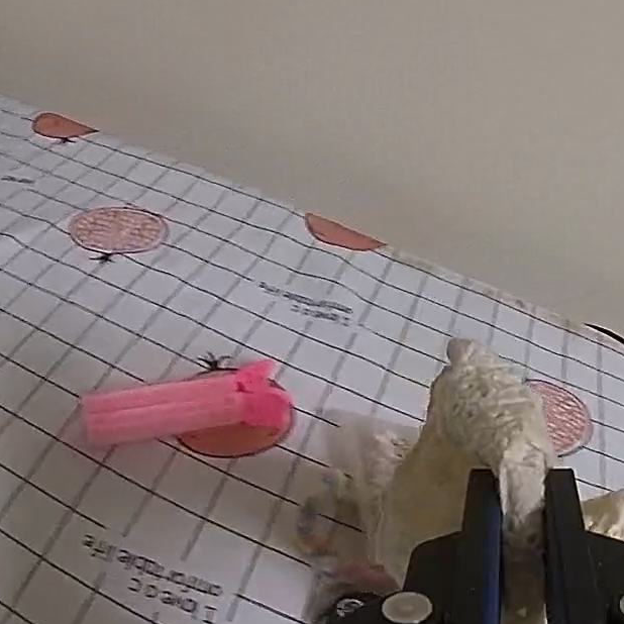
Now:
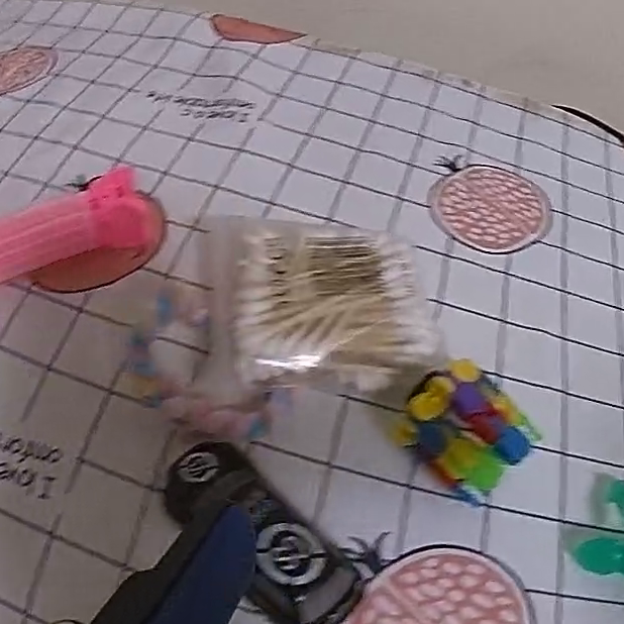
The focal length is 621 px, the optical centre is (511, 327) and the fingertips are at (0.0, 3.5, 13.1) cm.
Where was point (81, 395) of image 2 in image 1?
[235, 544]
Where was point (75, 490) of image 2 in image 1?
[235, 619]
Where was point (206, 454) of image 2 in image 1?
[355, 601]
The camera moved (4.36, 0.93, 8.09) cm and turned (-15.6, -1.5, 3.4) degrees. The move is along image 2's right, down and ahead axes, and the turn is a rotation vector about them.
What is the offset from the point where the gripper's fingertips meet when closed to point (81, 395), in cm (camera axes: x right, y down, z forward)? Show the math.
Match in image 1: (235, 544)
Lens distortion: too large to triangulate
Estimated depth ~ 18.3 cm
Right of the camera ~ -15.4 cm
Down from the camera ~ 2.4 cm
From the fingertips = (right, down, depth) - fingertips = (-15.4, 2.4, 18.3) - (0.0, 3.5, 13.1) = (-15.4, -1.1, 5.2) cm
Between the fingers? no
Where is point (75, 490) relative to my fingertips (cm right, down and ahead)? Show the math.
Match in image 1: (235, 619)
Lens distortion: too large to triangulate
Estimated depth ~ 16.4 cm
Right of the camera ~ -14.5 cm
Down from the camera ~ 5.4 cm
From the fingertips = (right, down, depth) - fingertips = (-14.5, 5.4, 16.4) - (0.0, 3.5, 13.1) = (-14.5, 1.9, 3.3) cm
Between the fingers? no
